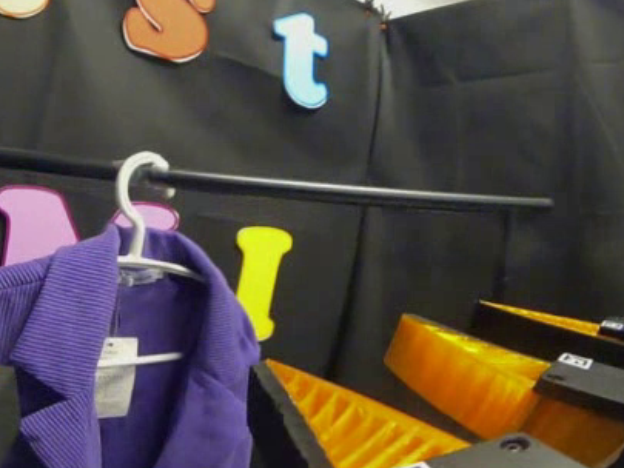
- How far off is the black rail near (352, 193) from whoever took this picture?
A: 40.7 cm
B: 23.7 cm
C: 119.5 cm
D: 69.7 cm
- A
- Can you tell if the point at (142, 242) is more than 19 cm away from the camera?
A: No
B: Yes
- B
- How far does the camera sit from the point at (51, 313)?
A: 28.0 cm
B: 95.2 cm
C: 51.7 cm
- A
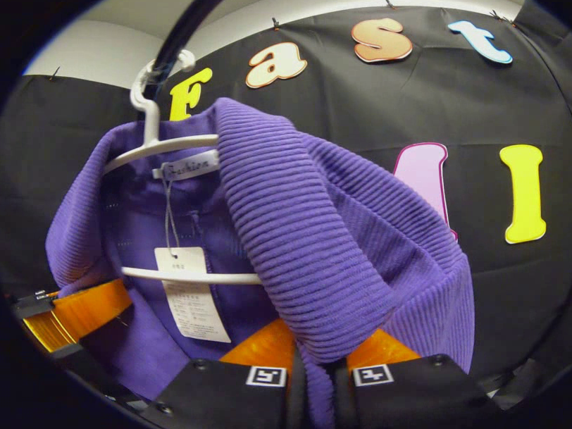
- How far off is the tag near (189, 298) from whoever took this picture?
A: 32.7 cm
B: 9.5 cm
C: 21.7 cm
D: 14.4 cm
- D
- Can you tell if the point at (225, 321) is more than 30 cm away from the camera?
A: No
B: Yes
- A
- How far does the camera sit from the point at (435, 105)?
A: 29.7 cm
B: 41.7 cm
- B
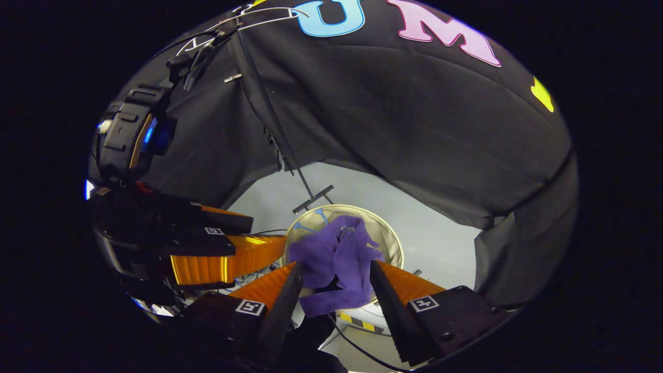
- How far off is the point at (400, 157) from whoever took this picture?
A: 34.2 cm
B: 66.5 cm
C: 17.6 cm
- B
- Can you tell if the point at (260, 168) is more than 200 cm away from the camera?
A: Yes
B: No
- B
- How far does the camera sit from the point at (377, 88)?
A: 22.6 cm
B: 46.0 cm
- B
